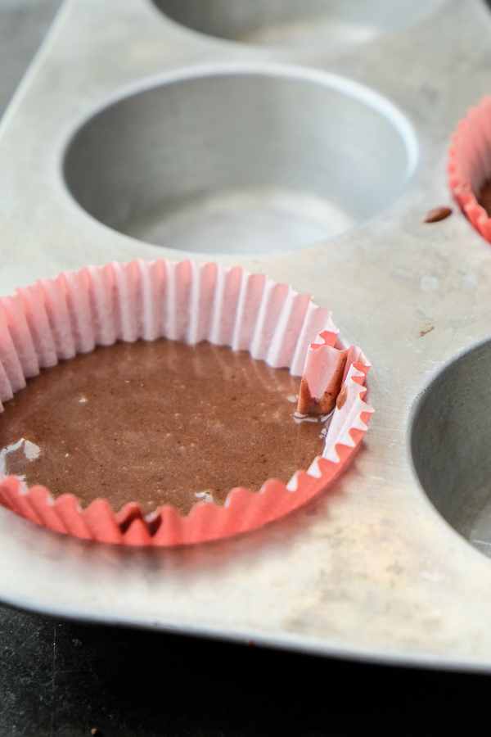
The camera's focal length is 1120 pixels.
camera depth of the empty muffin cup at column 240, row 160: 23.1 cm
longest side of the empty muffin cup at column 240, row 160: 7.0 cm
